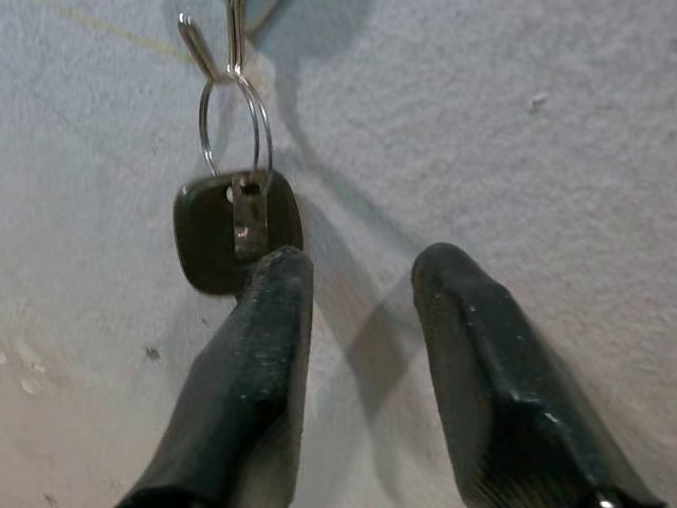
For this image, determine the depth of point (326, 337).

~12.7 centimeters

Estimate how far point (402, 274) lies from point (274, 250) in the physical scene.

~3.6 centimeters

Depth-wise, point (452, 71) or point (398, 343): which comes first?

point (452, 71)

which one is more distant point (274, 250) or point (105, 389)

point (105, 389)

